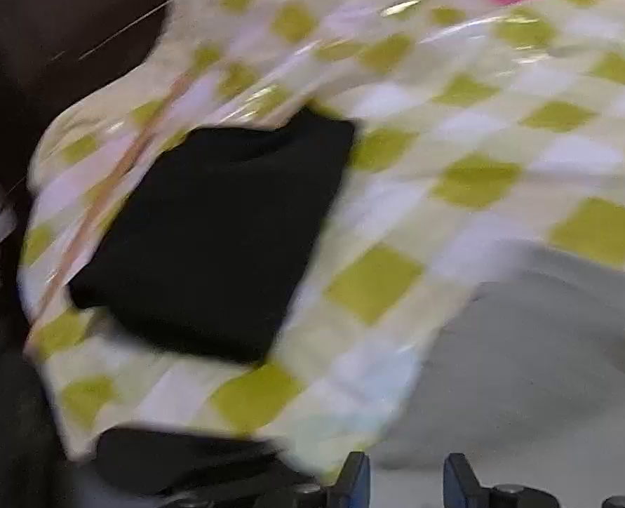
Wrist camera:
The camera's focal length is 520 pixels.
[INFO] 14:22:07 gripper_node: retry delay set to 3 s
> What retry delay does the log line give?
The retry delay is 3 s.
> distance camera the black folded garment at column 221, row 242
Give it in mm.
402 millimeters
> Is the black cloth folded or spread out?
Folded
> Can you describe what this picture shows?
A black folded cloth and a grey cloth lie on a shiny checked cover, with dark gripper parts along the bottom edge.
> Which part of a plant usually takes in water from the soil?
The roots
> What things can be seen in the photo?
Black cloth, grey cloth, checked table cover, gripper
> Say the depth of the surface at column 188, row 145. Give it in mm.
519 millimeters
